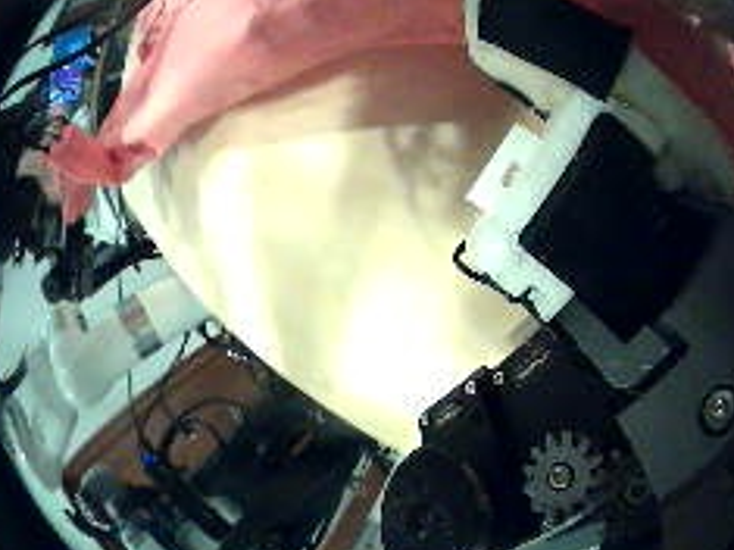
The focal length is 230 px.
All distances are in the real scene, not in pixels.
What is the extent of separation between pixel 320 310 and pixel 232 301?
0.132 metres

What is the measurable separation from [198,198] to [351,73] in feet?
0.604

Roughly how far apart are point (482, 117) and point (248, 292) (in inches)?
8.49

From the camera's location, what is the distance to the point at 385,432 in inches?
8.21

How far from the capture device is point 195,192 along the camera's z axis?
0.617 ft

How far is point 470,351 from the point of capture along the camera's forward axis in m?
0.117

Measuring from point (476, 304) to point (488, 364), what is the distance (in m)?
0.039

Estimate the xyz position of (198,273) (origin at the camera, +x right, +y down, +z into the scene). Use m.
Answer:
(-0.210, 0.000, 0.262)

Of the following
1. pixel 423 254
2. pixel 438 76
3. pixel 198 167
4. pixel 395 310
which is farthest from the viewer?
pixel 198 167

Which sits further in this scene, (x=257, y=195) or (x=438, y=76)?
(x=257, y=195)

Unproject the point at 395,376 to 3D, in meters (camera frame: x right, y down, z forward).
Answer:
(0.018, 0.071, 0.156)

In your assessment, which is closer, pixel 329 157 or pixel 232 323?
pixel 329 157

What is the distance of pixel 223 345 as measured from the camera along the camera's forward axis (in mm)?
468

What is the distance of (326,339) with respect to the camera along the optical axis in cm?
17.4

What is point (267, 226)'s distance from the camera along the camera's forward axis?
0.152 meters

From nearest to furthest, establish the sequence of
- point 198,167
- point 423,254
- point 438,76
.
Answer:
point 438,76
point 423,254
point 198,167

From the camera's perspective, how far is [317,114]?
0.099 meters

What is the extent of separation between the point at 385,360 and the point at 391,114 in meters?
0.142

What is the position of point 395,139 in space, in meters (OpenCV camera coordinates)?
(0.011, -0.056, 0.088)

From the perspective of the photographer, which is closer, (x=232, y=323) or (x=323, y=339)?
(x=323, y=339)

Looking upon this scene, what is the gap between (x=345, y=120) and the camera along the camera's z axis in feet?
0.311

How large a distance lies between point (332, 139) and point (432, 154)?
0.049 m

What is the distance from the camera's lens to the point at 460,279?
0.102m
